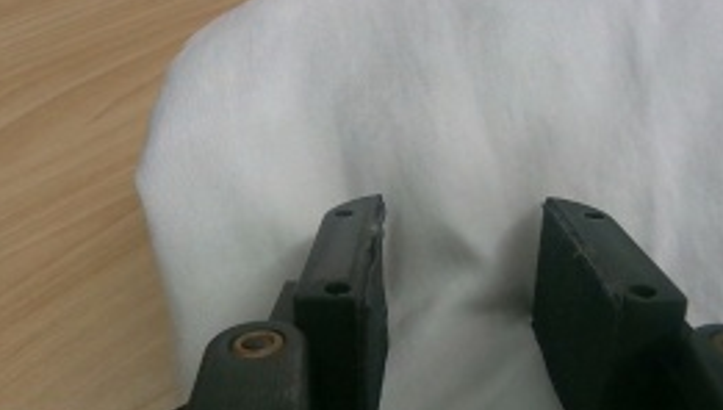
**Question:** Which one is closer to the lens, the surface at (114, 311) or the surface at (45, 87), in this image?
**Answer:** The surface at (114, 311)

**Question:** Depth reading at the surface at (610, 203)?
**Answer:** Around 12.1 centimetres

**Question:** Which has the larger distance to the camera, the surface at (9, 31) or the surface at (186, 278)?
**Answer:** The surface at (9, 31)

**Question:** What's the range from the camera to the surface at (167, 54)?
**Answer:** Around 27.5 centimetres

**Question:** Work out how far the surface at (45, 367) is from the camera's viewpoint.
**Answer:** Around 18.8 centimetres

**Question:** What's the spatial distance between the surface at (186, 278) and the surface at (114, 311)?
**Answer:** Around 9.0 centimetres

